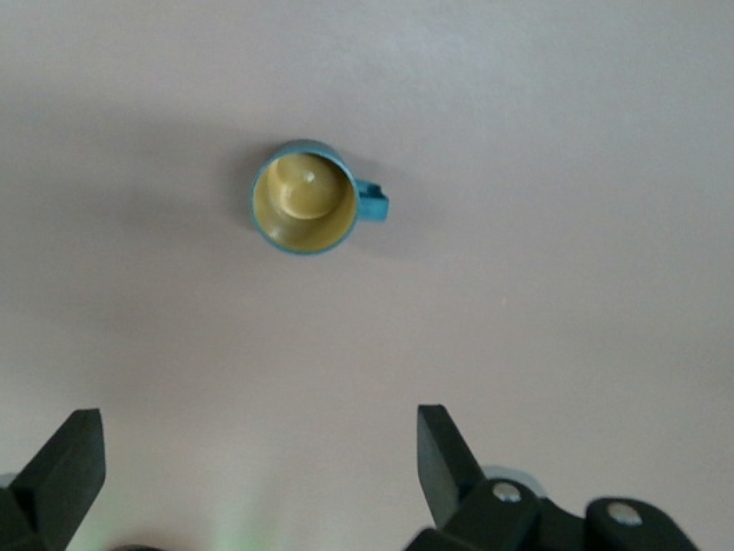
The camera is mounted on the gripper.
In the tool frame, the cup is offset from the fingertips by 3 cm right, 4 cm up and 32 cm forward.
